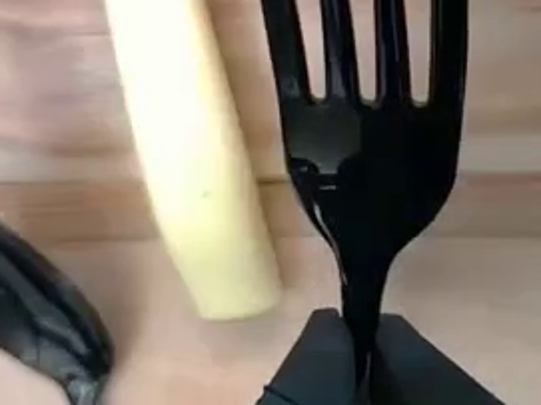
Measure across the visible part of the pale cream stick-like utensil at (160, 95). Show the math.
Real span ≈ 1.9 cm
Opposite edges: (124, 105), (226, 78)
Apparent span = √((226 − 124)² + (105 − 78)²) = 106 px
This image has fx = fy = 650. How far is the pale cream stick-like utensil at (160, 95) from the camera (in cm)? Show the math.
Depth = focal length × real span / apparent span = 650 × 1.9 / 106 = 11.7 cm
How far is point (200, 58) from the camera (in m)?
0.112
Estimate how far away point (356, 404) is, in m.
0.073
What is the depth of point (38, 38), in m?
0.129
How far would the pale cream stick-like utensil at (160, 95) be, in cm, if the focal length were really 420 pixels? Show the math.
Depth = focal length × real span / apparent span = 420 × 1.9 / 106 = 7.5 cm
